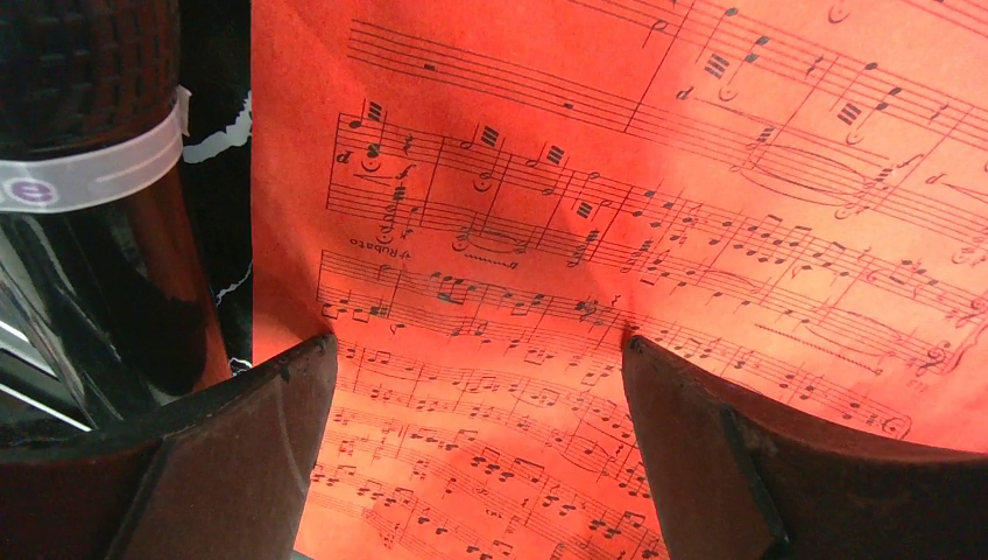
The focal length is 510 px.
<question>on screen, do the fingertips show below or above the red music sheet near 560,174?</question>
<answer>Below.</answer>
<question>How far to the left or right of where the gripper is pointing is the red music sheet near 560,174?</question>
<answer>Right: 1.9 centimetres.</answer>
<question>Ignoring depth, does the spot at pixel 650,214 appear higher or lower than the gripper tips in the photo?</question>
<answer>Higher.</answer>
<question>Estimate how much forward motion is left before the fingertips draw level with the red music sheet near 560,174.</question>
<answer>~0.7 centimetres.</answer>
